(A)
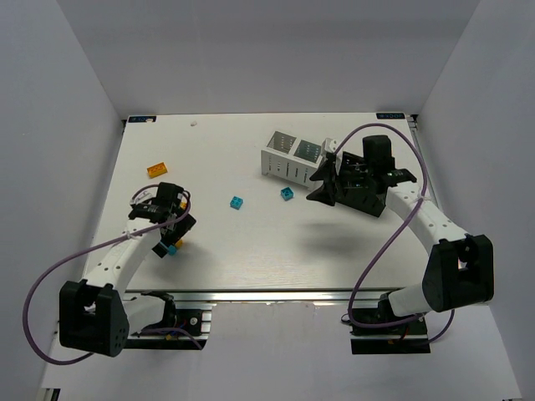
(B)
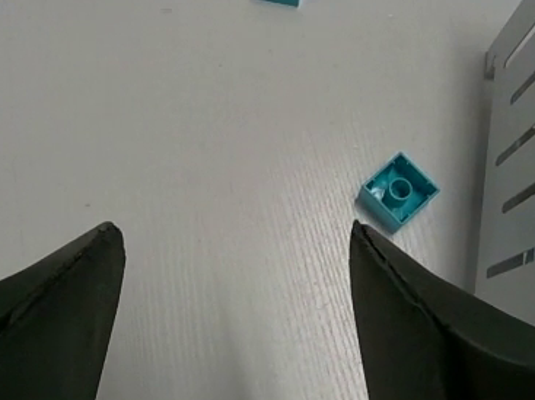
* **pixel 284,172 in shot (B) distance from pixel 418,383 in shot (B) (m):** 0.26
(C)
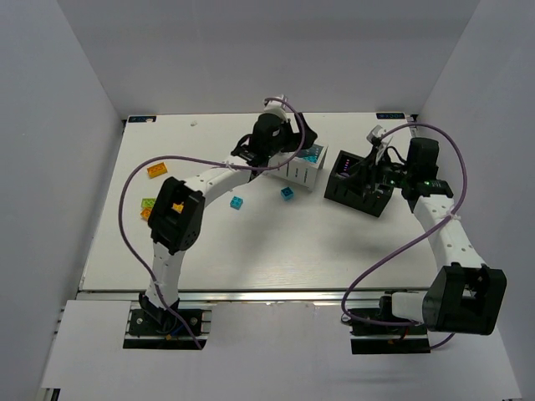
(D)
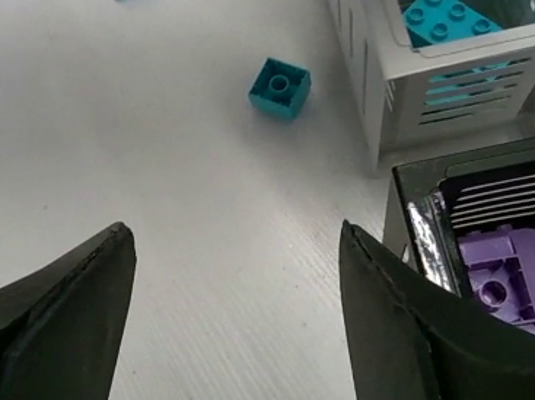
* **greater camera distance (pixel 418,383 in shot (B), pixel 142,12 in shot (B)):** pixel 142,12 in shot (B)
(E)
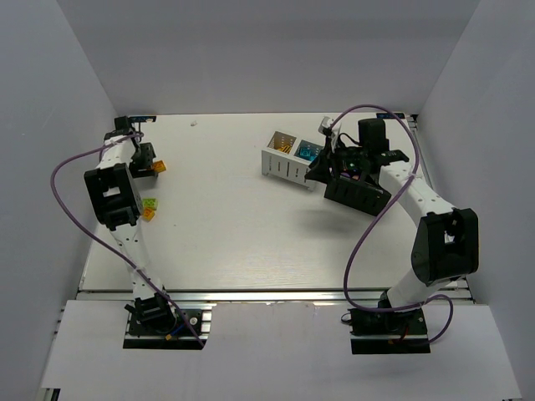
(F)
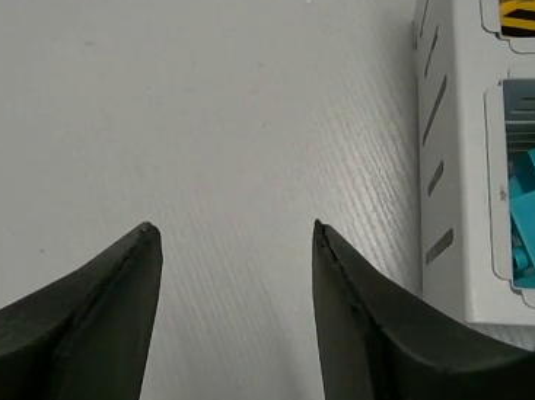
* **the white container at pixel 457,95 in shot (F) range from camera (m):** 0.21
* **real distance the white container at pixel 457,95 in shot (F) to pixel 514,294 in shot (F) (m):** 0.07
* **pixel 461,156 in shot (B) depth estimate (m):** 0.35
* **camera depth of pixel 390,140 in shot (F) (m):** 0.34
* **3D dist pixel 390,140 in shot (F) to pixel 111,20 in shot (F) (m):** 0.21
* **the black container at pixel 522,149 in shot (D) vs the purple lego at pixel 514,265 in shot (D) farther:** purple lego
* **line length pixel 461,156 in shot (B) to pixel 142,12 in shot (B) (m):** 0.23
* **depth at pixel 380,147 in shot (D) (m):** 0.33
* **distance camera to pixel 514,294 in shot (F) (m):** 0.19
